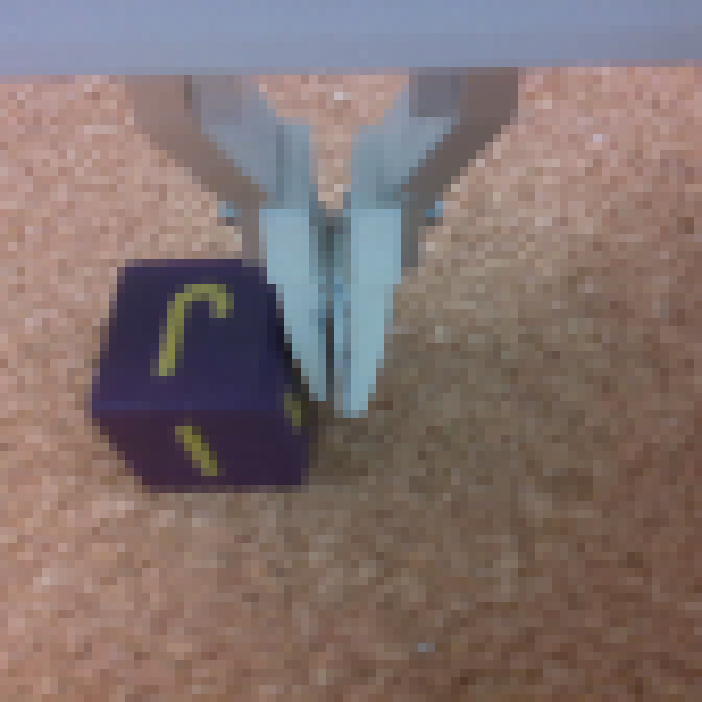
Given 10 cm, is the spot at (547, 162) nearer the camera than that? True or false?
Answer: false
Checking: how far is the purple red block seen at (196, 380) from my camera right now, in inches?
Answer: 6.4
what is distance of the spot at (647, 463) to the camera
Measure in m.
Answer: 0.181
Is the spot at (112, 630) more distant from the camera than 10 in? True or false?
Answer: false
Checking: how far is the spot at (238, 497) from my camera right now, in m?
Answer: 0.189
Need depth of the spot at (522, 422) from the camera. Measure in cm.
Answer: 19.0
